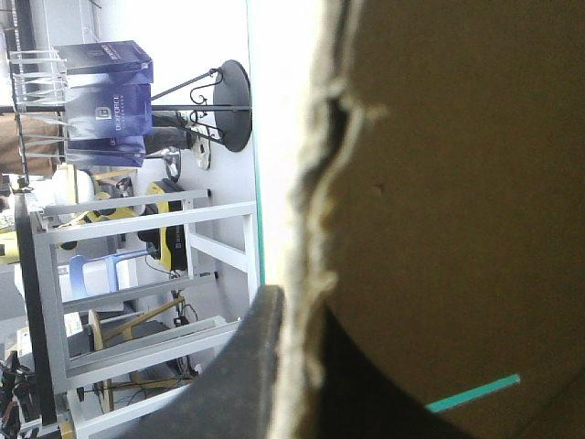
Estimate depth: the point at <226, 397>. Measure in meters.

roughly 0.068m

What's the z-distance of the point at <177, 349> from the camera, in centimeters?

roughly 274.6cm

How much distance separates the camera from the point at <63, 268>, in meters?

roughly 3.321m

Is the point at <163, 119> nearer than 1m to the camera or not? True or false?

false

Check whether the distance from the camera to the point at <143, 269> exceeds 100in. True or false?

true

